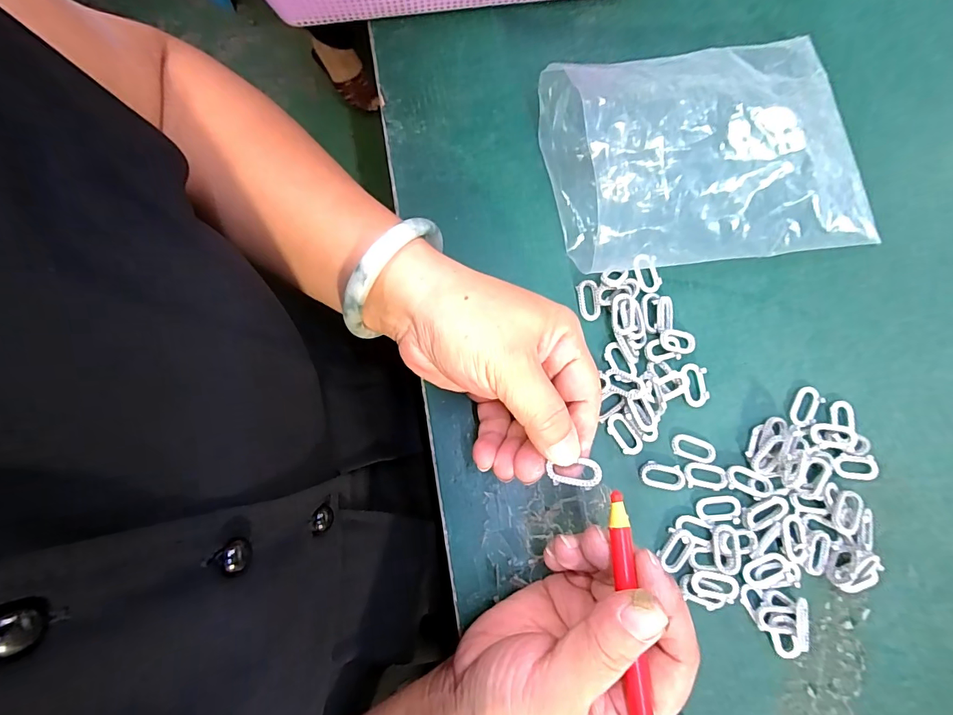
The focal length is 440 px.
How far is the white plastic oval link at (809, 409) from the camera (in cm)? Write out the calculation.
Opposite edges: (814, 388), (797, 426)
Physical span ≈ 2.5 cm
Span in pixels = sqrt((814 - 797)^2 + (426 - 388)^2) = 42 px
Depth = focal length * physical span / span in pixels = 440 * 2.5 / 42 = 26.2 cm
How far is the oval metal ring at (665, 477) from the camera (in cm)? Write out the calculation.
Opposite edges: (640, 472), (686, 480)
Physical span ≈ 2.6 cm
Span in pixels = sqrt((686 - 640)^2 + (480 - 472)^2) = 47 px
Depth = focal length * physical span / span in pixels = 440 * 2.6 / 47 = 24.3 cm
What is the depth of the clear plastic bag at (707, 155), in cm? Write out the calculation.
Opposite edges: (547, 172), (849, 140)
Physical span ≈ 17.8 cm
Span in pixels = sqrt((849 - 547)^2 + (172 - 140)^2) = 304 px
Depth = focal length * physical span / span in pixels = 440 * 17.8 / 304 = 25.8 cm
